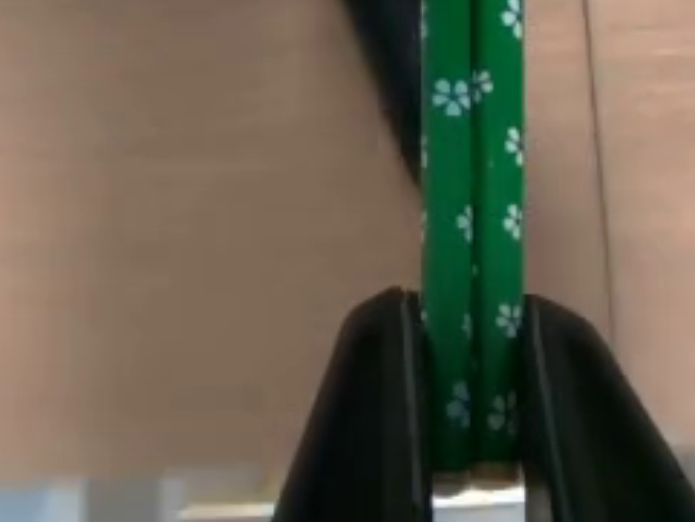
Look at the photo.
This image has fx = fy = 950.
Prompt: Looking at this photo, what's the depth of the surface at column 572, row 128? I need it in millimeters. Tell me briefly.
Response: Around 212 millimetres.

Prompt: what is distance of the surface at column 586, row 145 to the camera
I need it in millimeters. Answer in a sentence.
Response: Its depth is about 210 millimetres.

Prompt: How far is it from the surface at column 298, row 214 over to the surface at column 586, row 145? I need it in millimeters. Answer in a sentence.
Response: The distance is about 66 millimetres.

